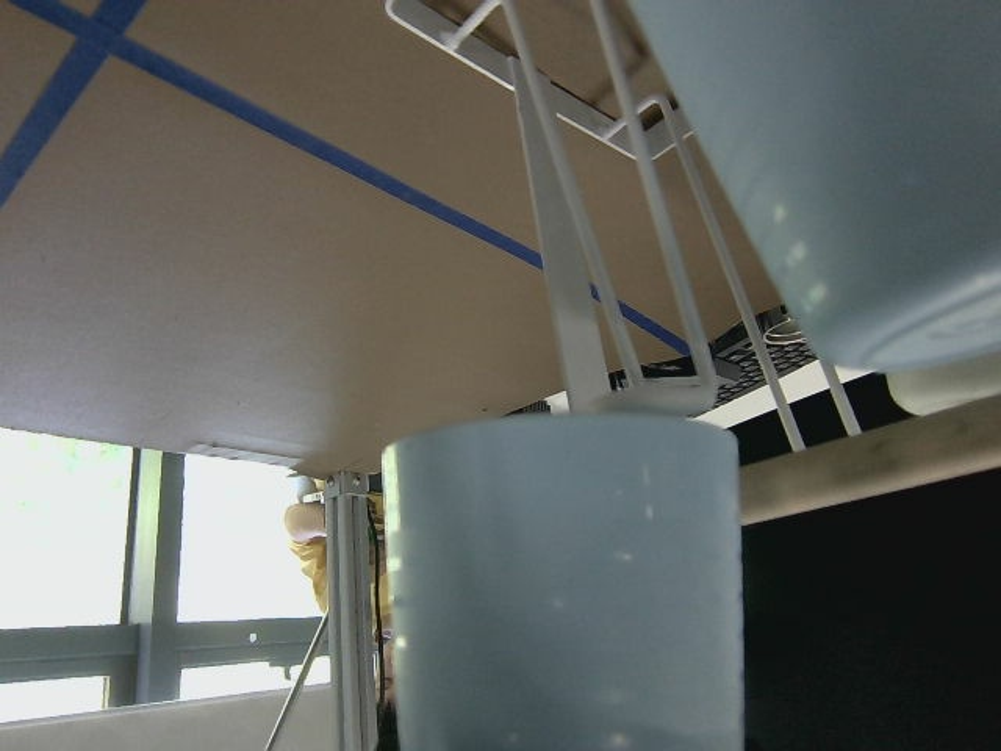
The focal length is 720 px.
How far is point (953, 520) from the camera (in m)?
0.479
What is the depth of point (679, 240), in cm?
39.0
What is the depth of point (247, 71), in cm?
25.1
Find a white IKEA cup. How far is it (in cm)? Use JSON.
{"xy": [565, 548], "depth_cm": 10.5}
